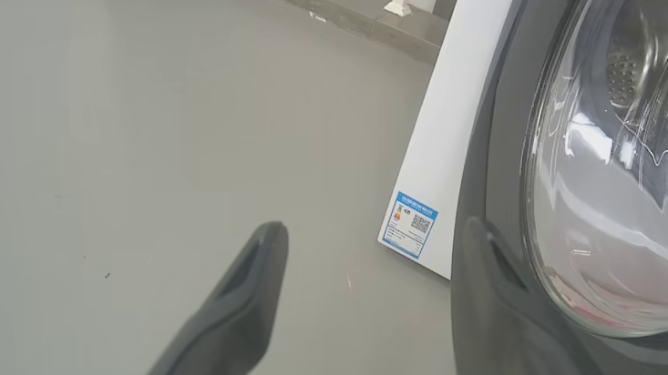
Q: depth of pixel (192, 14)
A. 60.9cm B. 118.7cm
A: B
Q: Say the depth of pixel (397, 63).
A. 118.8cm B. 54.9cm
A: A
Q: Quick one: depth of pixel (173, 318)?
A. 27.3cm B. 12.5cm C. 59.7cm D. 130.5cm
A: C
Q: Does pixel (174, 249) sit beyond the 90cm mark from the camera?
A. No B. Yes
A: A
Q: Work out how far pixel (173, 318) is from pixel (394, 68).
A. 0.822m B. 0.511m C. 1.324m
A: A
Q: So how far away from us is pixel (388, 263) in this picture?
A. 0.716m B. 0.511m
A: A
